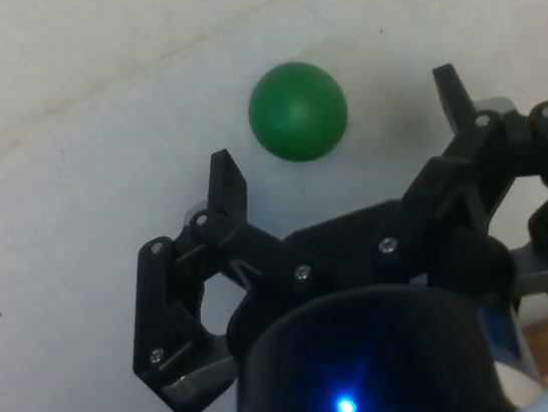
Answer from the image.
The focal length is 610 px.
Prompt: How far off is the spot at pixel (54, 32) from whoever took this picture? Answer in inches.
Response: 11.3 inches

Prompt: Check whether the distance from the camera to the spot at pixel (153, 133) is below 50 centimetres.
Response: yes

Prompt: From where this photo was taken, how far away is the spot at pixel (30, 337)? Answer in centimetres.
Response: 38.1 centimetres

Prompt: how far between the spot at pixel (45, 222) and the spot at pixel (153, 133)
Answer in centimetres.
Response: 8.7 centimetres

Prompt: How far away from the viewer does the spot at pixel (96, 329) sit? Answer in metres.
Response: 0.371 metres

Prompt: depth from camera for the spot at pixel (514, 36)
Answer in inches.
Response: 10.4 inches

